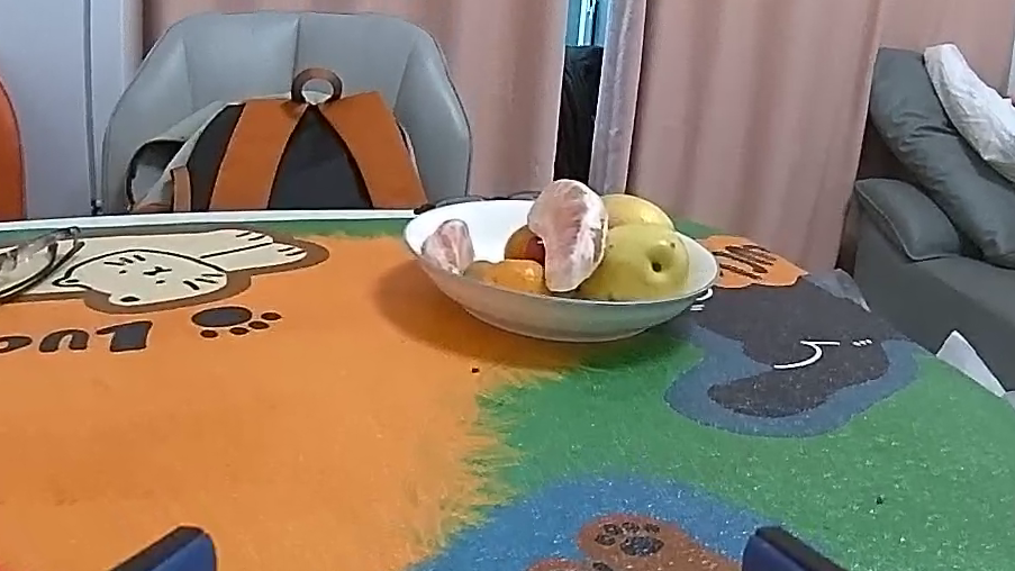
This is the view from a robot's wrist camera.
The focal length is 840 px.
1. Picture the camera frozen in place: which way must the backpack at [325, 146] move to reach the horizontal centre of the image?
right
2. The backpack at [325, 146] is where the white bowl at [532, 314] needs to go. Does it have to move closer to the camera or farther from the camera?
farther
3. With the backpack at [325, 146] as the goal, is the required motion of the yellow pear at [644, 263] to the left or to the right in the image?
left
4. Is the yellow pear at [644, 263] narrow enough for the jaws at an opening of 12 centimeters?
Yes.
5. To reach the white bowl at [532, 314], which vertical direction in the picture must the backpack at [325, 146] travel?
down
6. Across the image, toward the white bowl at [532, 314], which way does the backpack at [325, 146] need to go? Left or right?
right
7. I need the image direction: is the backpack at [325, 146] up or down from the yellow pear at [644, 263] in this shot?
up
